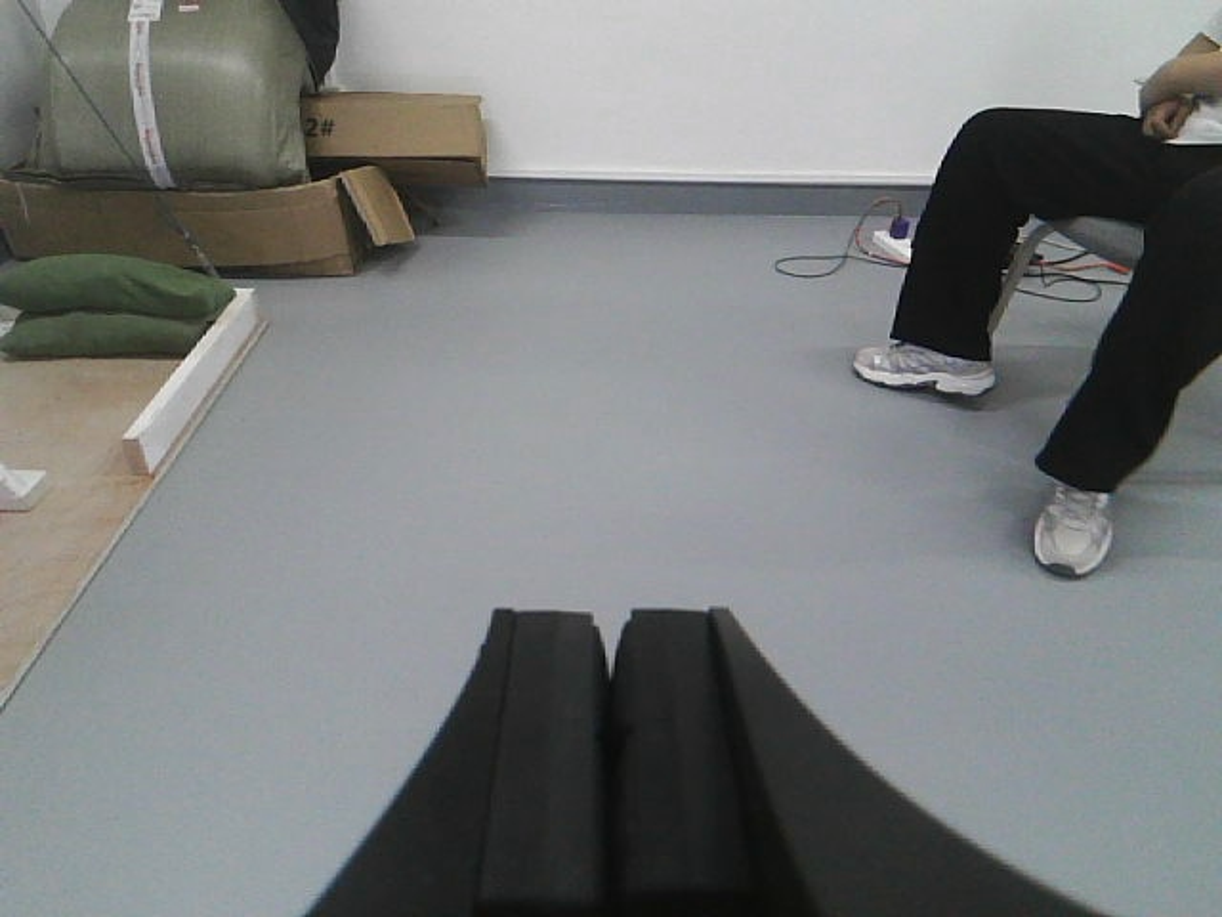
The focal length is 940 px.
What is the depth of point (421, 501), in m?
1.656
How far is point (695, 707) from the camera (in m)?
0.112
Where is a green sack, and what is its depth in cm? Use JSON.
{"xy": [62, 281], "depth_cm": 199.0}
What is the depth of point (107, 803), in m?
1.126
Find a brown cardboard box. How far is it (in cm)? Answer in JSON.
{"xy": [426, 138], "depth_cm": 257.6}
